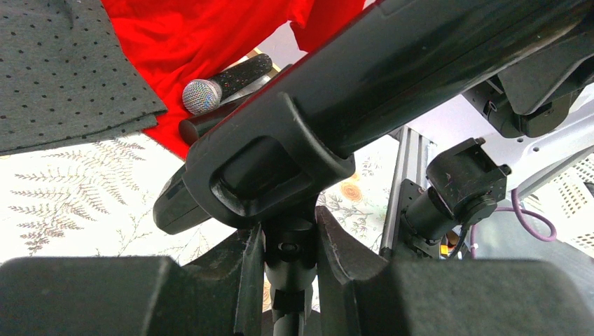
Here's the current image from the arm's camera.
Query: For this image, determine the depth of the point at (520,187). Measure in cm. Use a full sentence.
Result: The camera sees the point at (520,187) at a depth of 68.5 centimetres.
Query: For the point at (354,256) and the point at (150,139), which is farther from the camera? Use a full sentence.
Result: Comparing the point at (150,139) and the point at (354,256), the more distant object is the point at (150,139).
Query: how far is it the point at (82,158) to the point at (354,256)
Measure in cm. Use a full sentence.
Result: The point at (82,158) and the point at (354,256) sit about 34.5 centimetres from each other.
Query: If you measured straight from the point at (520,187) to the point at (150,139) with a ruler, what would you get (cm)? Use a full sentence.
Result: The straight-line distance between the point at (520,187) and the point at (150,139) is 76.5 centimetres.
